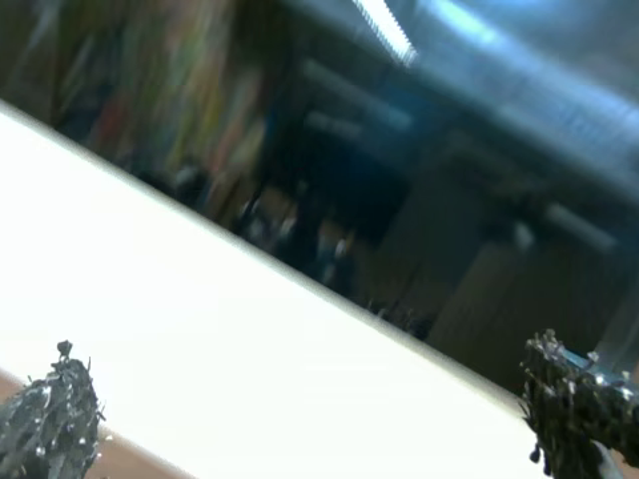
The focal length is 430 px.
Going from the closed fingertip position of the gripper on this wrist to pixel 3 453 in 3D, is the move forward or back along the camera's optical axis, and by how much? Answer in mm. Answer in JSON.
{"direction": "back", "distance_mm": 28}

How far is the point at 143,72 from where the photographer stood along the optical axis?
1.003 meters

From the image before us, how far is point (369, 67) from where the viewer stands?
1.029m

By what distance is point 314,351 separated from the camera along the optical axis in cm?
73.0

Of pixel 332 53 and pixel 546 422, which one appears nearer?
pixel 546 422

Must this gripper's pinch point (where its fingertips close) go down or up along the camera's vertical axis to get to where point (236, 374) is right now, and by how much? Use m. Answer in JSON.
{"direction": "down", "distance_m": 0.194}

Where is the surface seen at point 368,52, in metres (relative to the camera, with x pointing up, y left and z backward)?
(0.440, -0.113, -1.017)

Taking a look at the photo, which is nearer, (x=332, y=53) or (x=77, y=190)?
(x=77, y=190)

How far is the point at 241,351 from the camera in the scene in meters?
0.724

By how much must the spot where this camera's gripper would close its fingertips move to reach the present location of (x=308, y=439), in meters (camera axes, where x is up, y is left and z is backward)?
(-0.304, 0.015, -0.634)

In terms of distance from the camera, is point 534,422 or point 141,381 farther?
point 141,381

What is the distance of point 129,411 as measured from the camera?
714mm

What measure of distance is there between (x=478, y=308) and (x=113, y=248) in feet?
2.419

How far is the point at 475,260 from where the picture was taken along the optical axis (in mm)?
960

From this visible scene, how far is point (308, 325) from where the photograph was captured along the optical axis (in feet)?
2.396

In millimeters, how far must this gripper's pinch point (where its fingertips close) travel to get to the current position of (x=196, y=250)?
659

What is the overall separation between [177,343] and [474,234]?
659 mm

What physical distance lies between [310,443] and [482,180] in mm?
671

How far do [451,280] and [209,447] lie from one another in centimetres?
58.9

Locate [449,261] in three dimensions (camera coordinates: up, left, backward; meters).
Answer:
(-0.048, -0.282, -0.957)

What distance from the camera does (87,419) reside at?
0.298ft

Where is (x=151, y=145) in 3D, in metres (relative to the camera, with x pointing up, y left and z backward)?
(0.218, 0.392, -0.985)

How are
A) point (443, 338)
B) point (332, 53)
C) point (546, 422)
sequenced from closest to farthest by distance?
point (546, 422) < point (443, 338) < point (332, 53)

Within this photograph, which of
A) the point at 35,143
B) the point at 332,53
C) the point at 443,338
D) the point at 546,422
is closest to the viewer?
the point at 546,422

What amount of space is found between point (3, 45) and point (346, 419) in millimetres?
1069

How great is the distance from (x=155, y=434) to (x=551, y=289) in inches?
33.06

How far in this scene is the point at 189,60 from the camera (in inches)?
39.53
